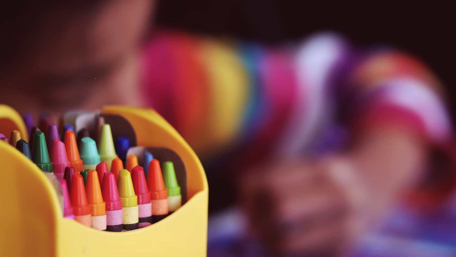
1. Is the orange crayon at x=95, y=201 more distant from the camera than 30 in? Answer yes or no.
No
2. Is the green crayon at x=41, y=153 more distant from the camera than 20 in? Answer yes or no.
No
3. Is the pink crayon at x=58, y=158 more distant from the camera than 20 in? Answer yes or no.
No
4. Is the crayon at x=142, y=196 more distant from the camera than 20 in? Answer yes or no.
No
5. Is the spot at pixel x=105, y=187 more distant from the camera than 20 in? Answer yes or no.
No
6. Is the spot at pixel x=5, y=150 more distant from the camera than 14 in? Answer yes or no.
No
